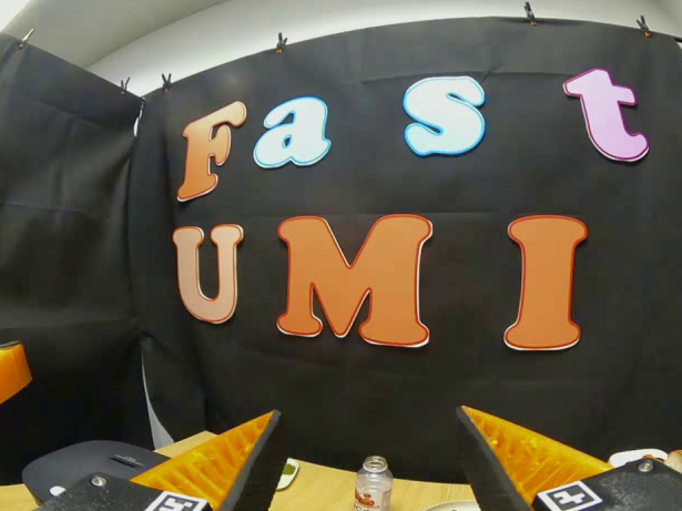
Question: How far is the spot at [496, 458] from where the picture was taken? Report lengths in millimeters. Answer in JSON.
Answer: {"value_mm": 94}

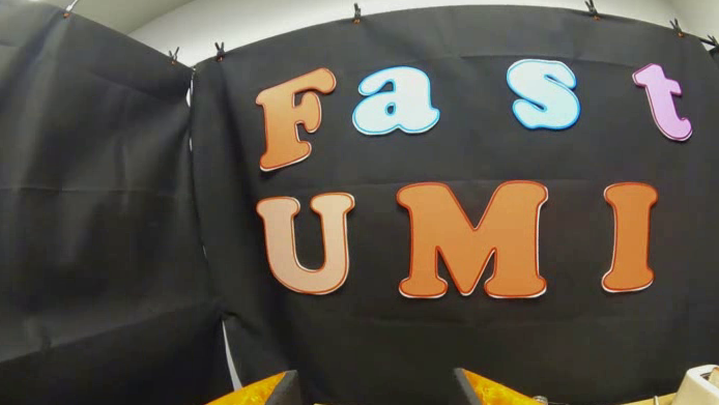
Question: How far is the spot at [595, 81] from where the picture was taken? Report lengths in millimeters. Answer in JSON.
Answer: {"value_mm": 676}

